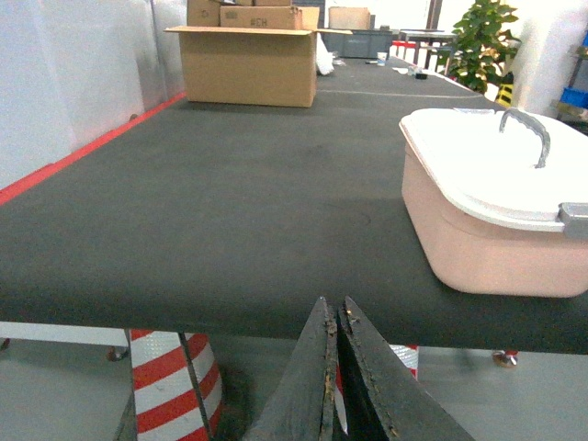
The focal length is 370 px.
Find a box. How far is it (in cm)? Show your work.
Pixel: (266, 17)
Edges: (220, 17), (301, 17)
Size in the image = 301 - 220 = 81 px
Real size ≈ 27.2 cm
Distance from the camera = focal length * real size / size in the image = 370 * 27.2 / 81 = 124.2 cm
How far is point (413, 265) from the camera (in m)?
0.51
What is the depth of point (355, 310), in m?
0.09
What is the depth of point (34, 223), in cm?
59.3
